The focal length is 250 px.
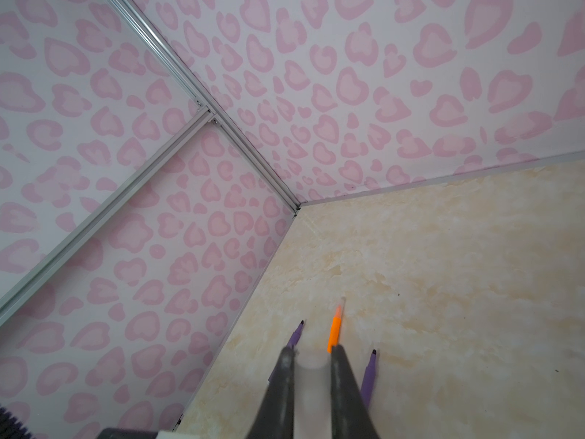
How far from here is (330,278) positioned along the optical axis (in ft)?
1.79

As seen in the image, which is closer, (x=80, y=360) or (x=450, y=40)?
(x=450, y=40)

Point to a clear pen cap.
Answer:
[312,374]

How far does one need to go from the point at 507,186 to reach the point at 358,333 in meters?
0.35

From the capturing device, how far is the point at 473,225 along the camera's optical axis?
0.40 meters

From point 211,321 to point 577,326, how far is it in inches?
29.30

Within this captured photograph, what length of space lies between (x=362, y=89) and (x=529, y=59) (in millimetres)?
258

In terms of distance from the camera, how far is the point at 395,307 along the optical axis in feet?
1.32

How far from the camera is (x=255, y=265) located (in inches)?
32.45

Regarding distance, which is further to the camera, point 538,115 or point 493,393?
point 538,115

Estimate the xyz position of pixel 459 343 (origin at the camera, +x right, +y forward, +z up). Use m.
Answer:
(0.225, 0.311, -0.155)

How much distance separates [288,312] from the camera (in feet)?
1.85

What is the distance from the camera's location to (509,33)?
1.068ft

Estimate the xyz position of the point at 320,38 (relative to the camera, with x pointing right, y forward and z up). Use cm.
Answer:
(5.5, 46.6, 32.3)

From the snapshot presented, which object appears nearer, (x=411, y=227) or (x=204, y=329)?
(x=411, y=227)

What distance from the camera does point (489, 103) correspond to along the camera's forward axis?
39.4cm

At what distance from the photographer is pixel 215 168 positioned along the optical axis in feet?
2.49

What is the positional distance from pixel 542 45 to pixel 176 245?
80.6 centimetres
